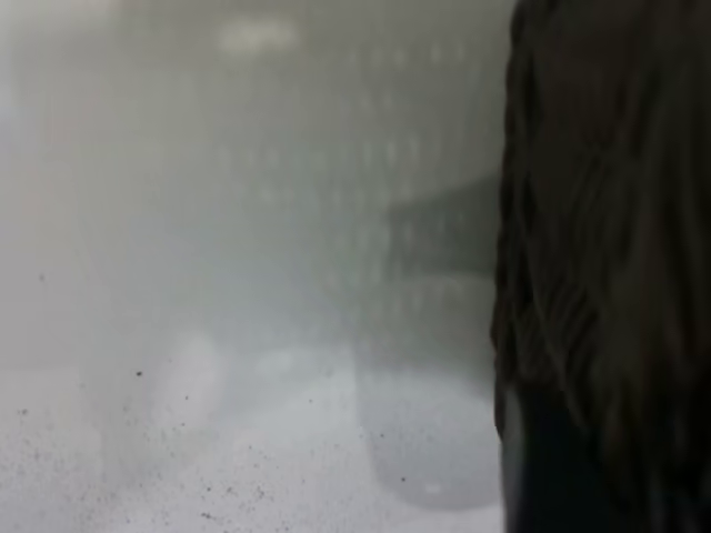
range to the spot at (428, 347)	0.192 m
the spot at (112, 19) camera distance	0.136 m
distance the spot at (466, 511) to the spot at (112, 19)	0.177 m
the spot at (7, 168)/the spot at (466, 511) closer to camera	the spot at (7, 168)
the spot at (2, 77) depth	0.135 m
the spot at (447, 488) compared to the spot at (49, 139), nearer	the spot at (49, 139)
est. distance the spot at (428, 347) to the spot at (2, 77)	0.122 m
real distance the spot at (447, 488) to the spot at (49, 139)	0.153 m
